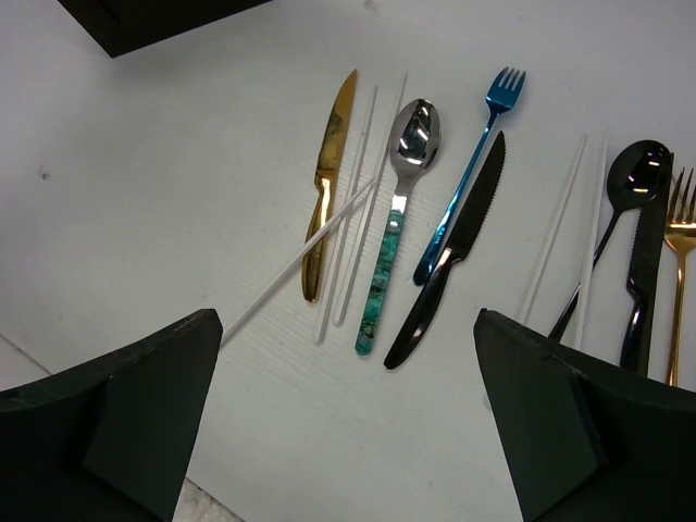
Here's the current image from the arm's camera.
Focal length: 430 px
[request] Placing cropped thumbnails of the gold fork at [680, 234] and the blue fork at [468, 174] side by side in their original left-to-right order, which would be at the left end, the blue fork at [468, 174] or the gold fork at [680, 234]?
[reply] The blue fork
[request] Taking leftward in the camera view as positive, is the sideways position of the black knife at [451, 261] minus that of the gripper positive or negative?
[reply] Negative
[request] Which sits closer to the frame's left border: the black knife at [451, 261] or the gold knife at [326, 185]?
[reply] The gold knife
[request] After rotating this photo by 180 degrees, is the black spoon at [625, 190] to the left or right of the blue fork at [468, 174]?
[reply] Left
